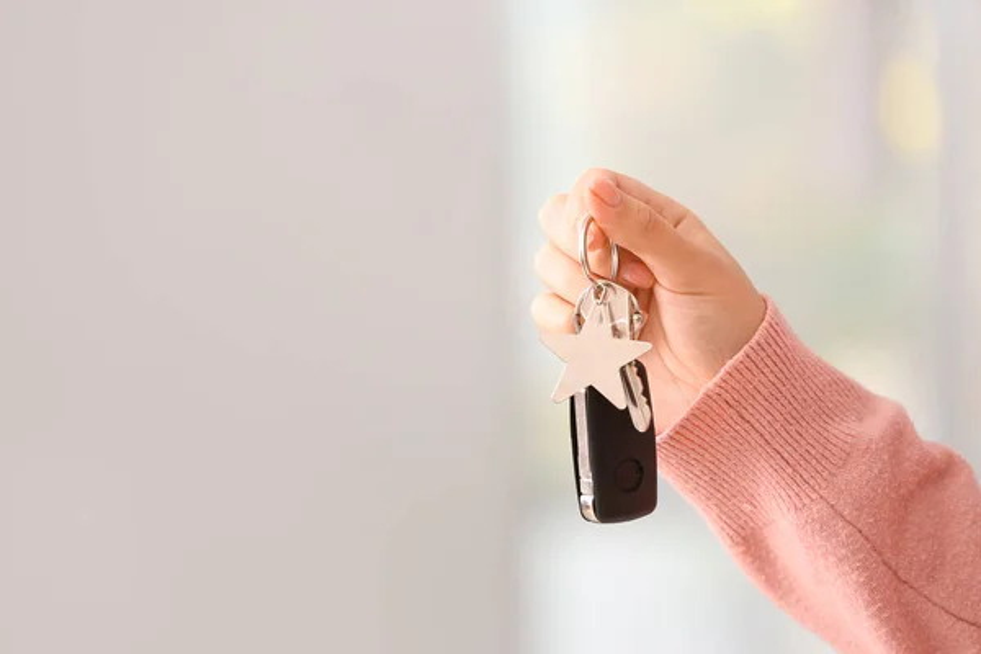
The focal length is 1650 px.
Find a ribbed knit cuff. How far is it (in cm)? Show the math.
Location: (762, 432)
Edges: (700, 510), (821, 360)
Apparent size = √((821 - 700)² + (510 - 360)²) = 193 px
Real size ≈ 8.6 cm
Depth = focal length × real size / apparent size = 1650 × 8.6 / 193 = 73.5 cm
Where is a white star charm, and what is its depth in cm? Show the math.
Location: (594, 362)
Edges: (542, 340), (649, 349)
Apparent size = √((649 - 542)² + (349 - 340)²) = 107 px
Real size ≈ 4.1 cm
Depth = focal length × real size / apparent size = 1650 × 4.1 / 107 = 63.2 cm
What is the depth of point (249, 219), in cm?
70.3
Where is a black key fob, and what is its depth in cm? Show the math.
Location: (612, 458)
Edges: (600, 393), (622, 520)
Apparent size = √((622 - 600)² + (520 - 393)²) = 129 px
Real size ≈ 5.0 cm
Depth = focal length × real size / apparent size = 1650 × 5.0 / 129 = 64.0 cm
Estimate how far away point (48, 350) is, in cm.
63.0
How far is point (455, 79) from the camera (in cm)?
80.2
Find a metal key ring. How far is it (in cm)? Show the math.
Location: (586, 254)
Edges: (581, 223), (610, 280)
Apparent size = √((610 - 581)² + (280 - 223)²) = 64 px
Real size ≈ 2.5 cm
Depth = focal length × real size / apparent size = 1650 × 2.5 / 64 = 64.5 cm
